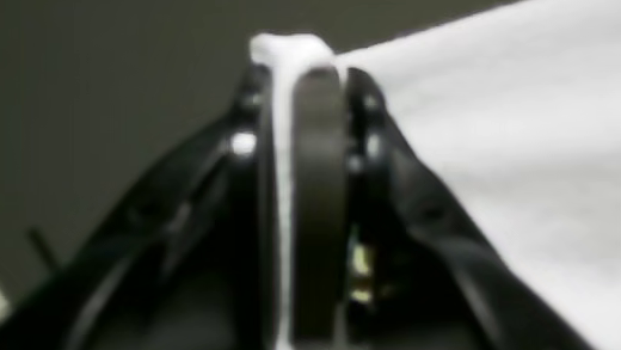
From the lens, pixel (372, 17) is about twenty-three inches away.
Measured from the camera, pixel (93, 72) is twenty-five inches away.
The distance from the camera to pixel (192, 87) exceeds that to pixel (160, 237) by twenty-two inches.
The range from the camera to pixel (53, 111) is twenty-six inches.
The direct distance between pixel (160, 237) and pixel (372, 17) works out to twenty-one inches.
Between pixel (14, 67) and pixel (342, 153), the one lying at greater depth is pixel (14, 67).
